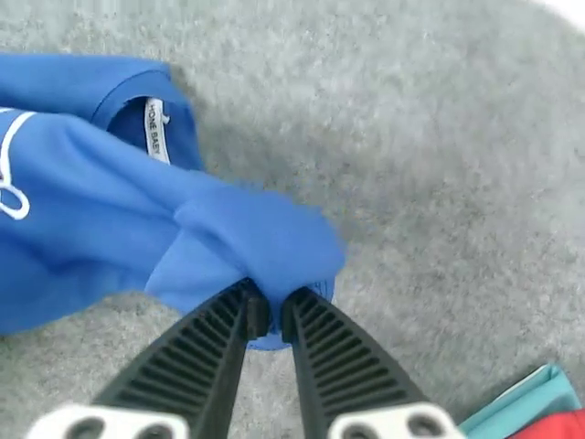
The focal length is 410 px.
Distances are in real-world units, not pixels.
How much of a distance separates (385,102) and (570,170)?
137 millimetres

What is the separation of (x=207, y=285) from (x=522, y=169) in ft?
0.741

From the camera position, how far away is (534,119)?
0.275m

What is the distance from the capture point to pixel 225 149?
242 mm

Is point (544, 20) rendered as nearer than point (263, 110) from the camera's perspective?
No

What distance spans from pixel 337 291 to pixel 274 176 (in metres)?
0.080

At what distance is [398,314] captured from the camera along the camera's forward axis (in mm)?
257

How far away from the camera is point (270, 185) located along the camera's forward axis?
0.807 feet

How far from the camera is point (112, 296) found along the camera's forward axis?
0.230 m

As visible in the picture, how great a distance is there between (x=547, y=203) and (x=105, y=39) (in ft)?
0.956

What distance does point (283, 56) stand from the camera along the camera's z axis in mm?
249

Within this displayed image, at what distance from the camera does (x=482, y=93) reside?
0.269m

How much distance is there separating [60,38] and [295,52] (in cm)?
13.2

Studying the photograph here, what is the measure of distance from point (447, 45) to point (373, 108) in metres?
0.066

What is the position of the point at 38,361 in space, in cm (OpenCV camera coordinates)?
(-14.3, 7.7, 22.4)

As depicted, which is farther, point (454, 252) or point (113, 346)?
point (454, 252)

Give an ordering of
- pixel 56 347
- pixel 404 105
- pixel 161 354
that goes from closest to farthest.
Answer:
pixel 161 354 < pixel 56 347 < pixel 404 105

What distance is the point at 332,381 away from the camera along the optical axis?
0.089 meters

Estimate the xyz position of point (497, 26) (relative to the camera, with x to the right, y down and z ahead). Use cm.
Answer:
(12.9, -12.7, 27.2)

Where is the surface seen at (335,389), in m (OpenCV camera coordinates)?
(0.007, 0.035, 0.086)

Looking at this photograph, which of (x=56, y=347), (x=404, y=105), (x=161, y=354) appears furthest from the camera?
(x=404, y=105)

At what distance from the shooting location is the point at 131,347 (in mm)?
232
